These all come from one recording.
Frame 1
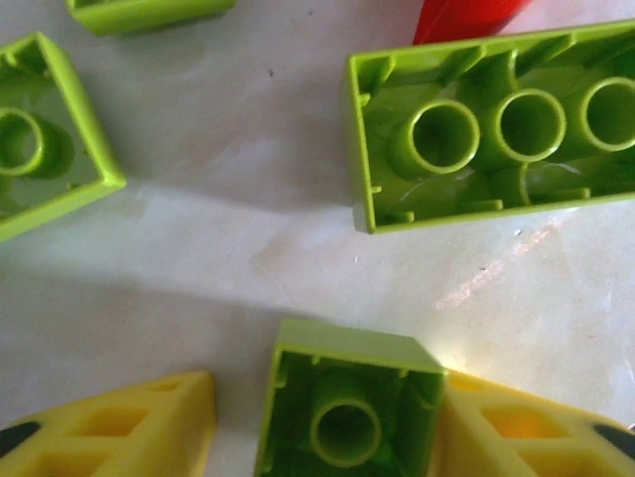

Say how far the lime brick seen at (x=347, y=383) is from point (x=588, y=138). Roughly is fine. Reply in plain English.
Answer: As the crow flies, the lime brick seen at (x=347, y=383) to point (x=588, y=138) is 7 cm.
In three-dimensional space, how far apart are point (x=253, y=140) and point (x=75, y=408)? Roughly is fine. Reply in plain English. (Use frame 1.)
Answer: The distance from point (x=253, y=140) to point (x=75, y=408) is 6 cm.
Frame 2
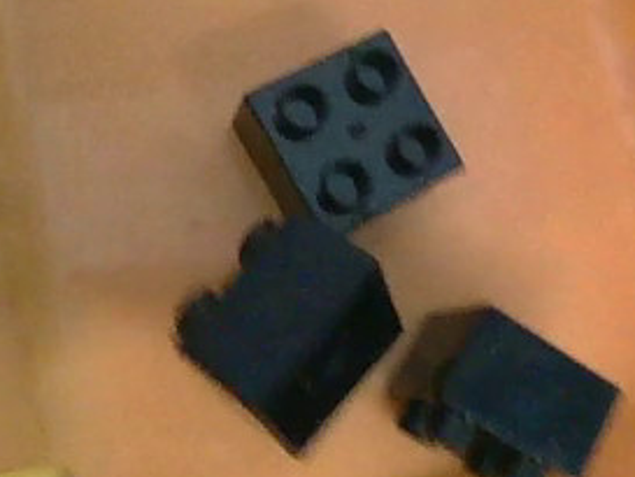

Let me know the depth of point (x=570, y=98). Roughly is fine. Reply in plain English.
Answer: In camera coordinates, point (x=570, y=98) has a depth of 21 cm.
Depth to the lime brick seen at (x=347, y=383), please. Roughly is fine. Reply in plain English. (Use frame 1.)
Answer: The estimated depth of the lime brick seen at (x=347, y=383) from the camera is 8 cm.
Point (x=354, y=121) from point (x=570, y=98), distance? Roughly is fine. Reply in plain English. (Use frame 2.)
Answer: distance from point (x=354, y=121) to point (x=570, y=98) is roughly 6 cm
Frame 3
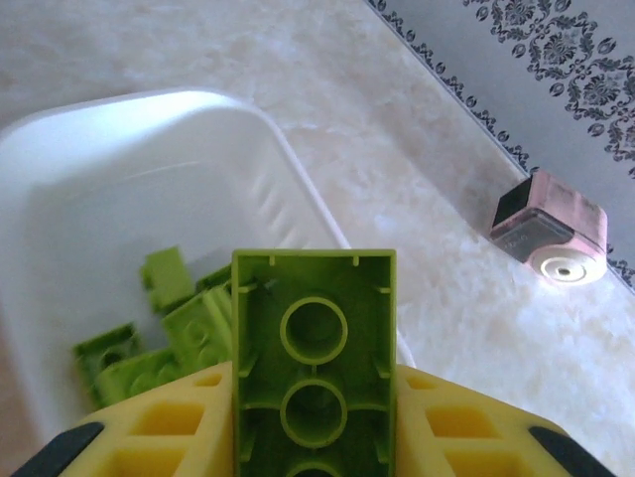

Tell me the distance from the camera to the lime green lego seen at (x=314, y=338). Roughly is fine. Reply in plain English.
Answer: The scene depth at the lime green lego seen at (x=314, y=338) is 8 cm.
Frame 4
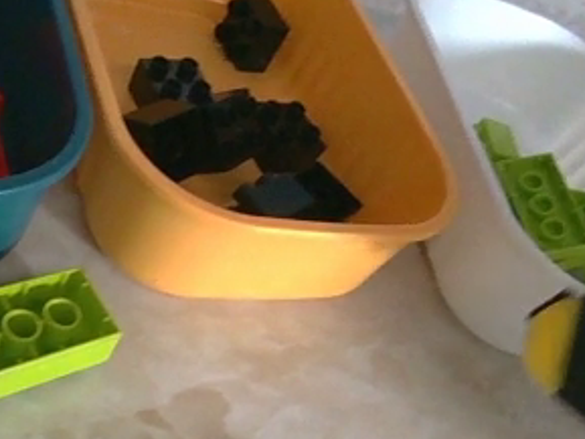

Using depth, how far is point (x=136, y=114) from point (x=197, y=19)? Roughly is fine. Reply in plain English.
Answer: Point (x=136, y=114) and point (x=197, y=19) are 15 cm apart.
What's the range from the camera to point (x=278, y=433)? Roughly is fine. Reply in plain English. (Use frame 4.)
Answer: The range from the camera to point (x=278, y=433) is 31 cm.
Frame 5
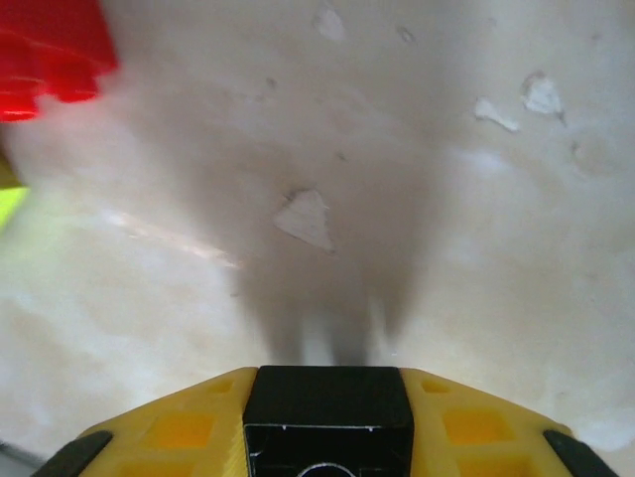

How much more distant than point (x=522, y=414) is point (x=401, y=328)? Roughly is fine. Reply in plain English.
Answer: The front-to-back separation from point (x=522, y=414) back to point (x=401, y=328) is 3 cm.
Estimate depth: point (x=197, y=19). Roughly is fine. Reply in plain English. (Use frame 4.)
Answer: Relative to the camera, point (x=197, y=19) sits at a depth of 47 cm.
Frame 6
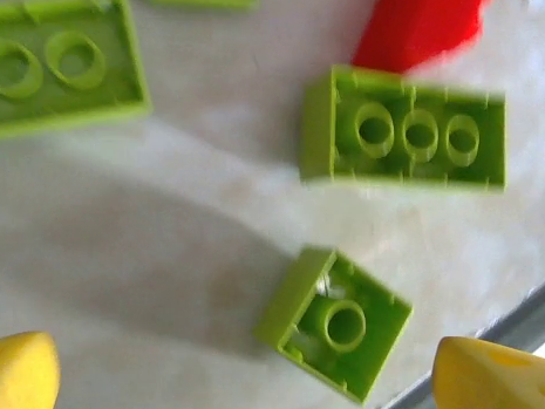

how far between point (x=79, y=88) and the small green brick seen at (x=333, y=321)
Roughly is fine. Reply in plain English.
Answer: Point (x=79, y=88) and the small green brick seen at (x=333, y=321) are 9 cm apart.
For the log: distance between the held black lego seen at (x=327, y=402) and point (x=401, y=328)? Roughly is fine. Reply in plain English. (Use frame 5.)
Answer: Taking depth into account, the held black lego seen at (x=327, y=402) and point (x=401, y=328) are 3 cm apart.
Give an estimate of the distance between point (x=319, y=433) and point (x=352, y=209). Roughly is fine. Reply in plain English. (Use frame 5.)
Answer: The distance separating point (x=319, y=433) and point (x=352, y=209) is roughly 5 cm.
